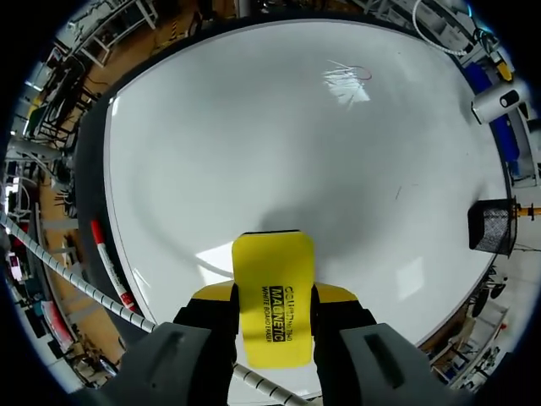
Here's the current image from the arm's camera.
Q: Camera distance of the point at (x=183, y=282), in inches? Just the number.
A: 6.3
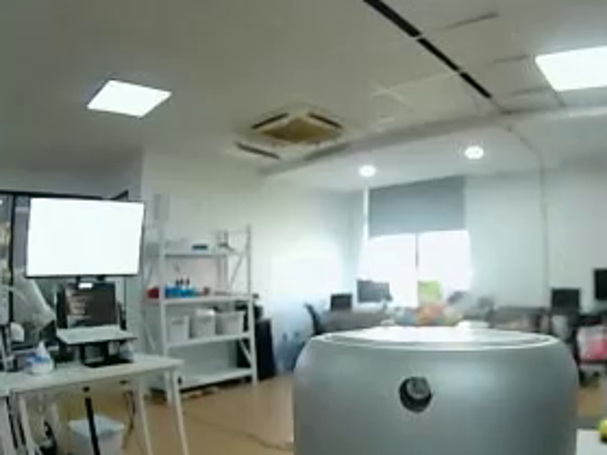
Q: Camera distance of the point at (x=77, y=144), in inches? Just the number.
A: 179.2
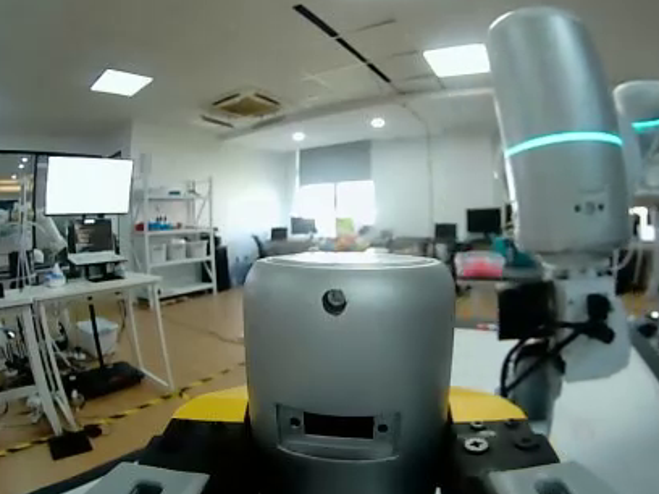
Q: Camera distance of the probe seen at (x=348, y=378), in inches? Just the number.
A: 2.6
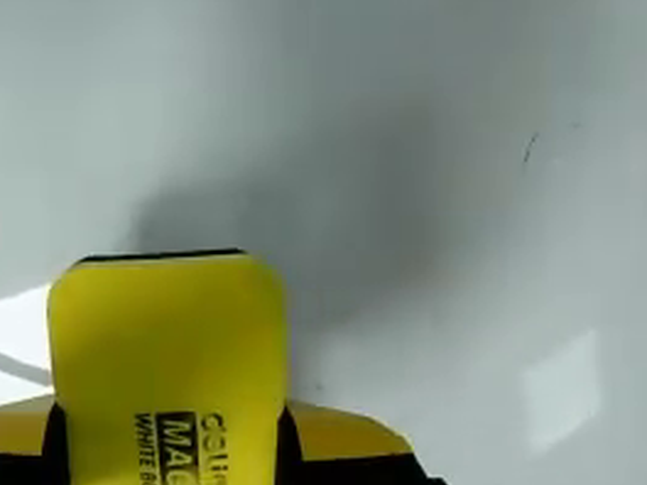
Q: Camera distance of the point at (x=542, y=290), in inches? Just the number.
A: 8.0
